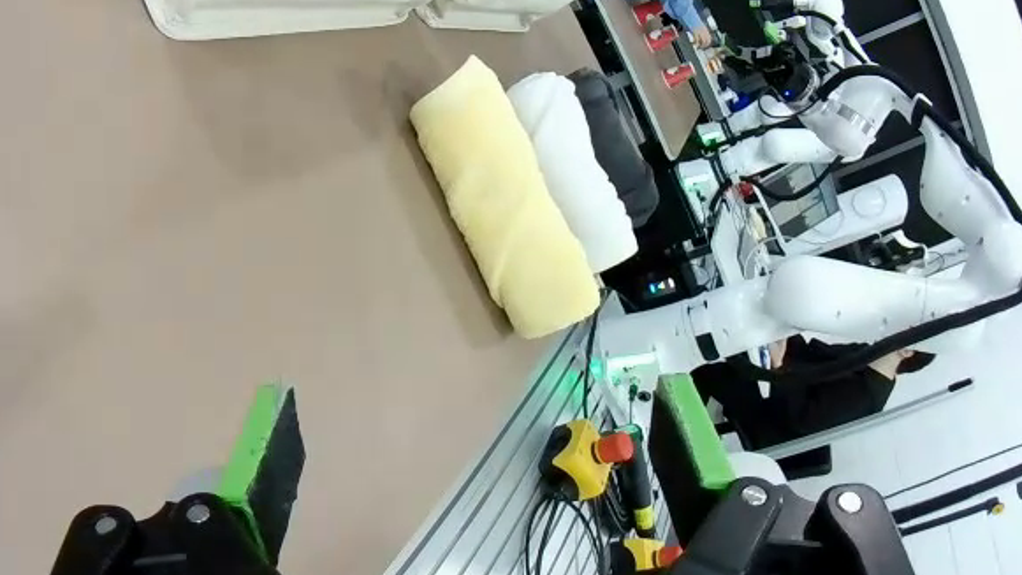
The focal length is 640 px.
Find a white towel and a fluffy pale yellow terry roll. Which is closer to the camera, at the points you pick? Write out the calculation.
White towel: pixel (544, 99), depth ≈ 61.9 cm
Fluffy pale yellow terry roll: pixel (474, 139), depth ≈ 47.6 cm
Comparison: 47.6 < 61.9
Answer: fluffy pale yellow terry roll
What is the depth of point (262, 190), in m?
0.353
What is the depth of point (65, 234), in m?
0.242
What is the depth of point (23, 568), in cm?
17.1
